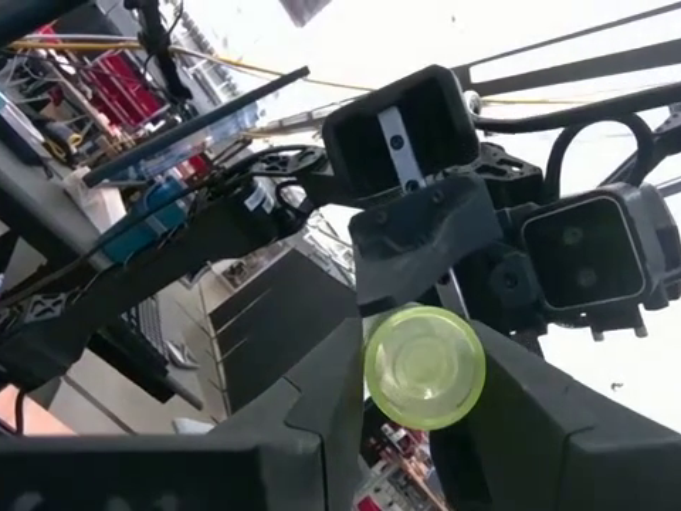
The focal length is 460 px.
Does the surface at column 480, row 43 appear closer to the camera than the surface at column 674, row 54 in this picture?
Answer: no
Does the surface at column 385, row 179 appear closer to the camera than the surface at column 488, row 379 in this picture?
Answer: no
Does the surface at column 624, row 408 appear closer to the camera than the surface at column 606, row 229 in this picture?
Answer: yes
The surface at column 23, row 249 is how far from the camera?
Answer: around 93.6cm
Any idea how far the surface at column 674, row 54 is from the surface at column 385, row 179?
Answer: around 137.9cm
